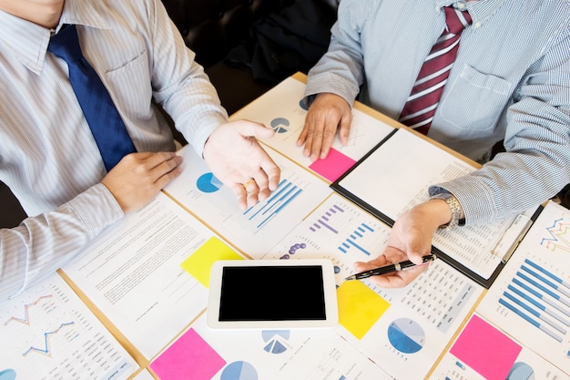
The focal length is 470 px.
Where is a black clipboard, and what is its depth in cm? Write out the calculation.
Pixel: (433, 249)
Opposite edges: (339, 178), (508, 258)
Size in the image = √((508 − 339)² + (258 − 178)²) = 187 px
Physical size ≈ 30.1 cm
Depth = focal length × physical size / size in the image = 470 × 30.1 / 187 = 75.7 cm
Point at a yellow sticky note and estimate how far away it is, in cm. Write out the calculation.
Pixel: (208, 259)
Opposite edges: (188, 272), (228, 246)
Size in the image = √((228 − 188)² + (272 − 246)²) = 48 px
Physical size ≈ 7.2 cm
Depth = focal length × physical size / size in the image = 470 × 7.2 / 48 = 70.5 cm
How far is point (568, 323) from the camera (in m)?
0.653
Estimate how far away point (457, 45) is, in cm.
91.5
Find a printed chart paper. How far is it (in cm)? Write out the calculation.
Pixel: (415, 190)
Opposite edges: (366, 158), (508, 252)
Size in the image = √((508 − 366)² + (252 − 158)²) = 170 px
Physical size ≈ 29.1 cm
Depth = focal length × physical size / size in the image = 470 × 29.1 / 170 = 80.5 cm
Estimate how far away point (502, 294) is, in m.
0.674
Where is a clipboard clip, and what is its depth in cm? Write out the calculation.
Pixel: (512, 237)
Opposite edges: (498, 256), (527, 216)
Size in the image = √((527 − 498)² + (256 − 216)²) = 49 px
Physical size ≈ 7.8 cm
Depth = focal length × physical size / size in the image = 470 × 7.8 / 49 = 74.8 cm
